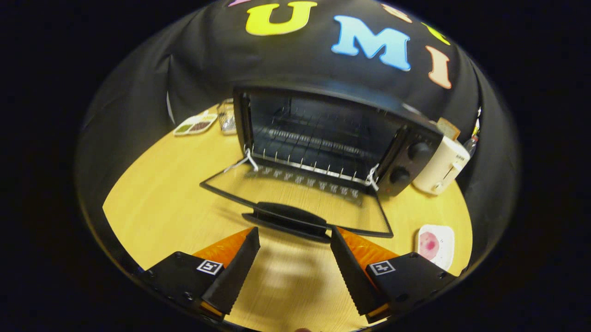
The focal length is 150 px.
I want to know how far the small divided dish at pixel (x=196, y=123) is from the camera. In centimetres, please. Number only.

44

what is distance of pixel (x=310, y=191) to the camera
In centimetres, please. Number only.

29

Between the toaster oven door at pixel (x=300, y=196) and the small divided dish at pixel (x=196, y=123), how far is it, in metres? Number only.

0.50

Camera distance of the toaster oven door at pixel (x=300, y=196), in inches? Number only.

11

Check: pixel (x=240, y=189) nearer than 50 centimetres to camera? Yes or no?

yes

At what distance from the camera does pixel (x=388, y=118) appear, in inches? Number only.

7

